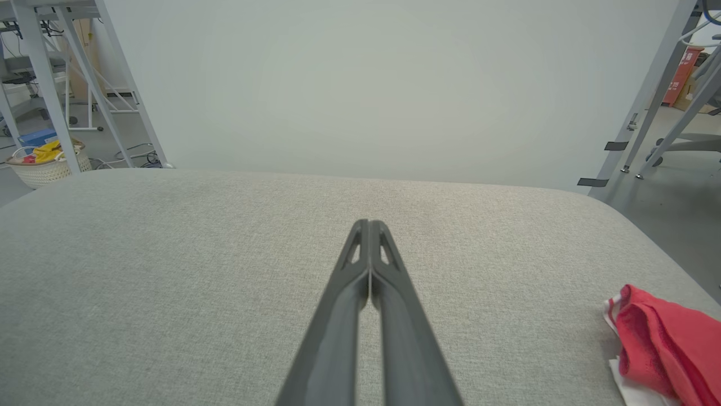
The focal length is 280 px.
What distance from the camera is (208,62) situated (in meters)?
0.643

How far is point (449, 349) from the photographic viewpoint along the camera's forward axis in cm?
23.2

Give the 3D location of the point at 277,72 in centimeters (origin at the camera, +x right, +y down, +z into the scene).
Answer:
(-18.7, -29.3, 62.9)

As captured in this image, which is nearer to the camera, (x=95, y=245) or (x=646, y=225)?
(x=95, y=245)

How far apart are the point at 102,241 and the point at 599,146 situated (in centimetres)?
91.7

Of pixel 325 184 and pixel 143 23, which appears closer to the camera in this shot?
pixel 325 184

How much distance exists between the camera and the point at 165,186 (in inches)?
18.41

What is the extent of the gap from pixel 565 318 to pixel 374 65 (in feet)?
1.777

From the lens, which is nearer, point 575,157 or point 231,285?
point 231,285

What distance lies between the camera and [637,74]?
50.5 cm

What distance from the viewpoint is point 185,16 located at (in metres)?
0.593

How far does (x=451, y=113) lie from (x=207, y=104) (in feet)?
1.987

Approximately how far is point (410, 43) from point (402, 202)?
1.132 ft

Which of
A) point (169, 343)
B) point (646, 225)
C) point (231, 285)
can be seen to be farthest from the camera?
point (646, 225)

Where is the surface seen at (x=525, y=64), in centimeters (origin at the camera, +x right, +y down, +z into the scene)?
(32.7, -26.8, 53.3)

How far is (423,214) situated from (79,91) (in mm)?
3207

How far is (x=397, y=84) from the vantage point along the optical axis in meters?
0.597

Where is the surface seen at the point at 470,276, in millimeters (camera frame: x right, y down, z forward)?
(120, 82, 296)

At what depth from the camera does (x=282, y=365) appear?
0.223 metres

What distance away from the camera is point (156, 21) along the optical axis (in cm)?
60.8

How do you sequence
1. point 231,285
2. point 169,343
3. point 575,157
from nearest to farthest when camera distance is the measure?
point 169,343 < point 231,285 < point 575,157

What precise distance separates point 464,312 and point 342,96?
0.526 m

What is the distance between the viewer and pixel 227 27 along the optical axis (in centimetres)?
59.1
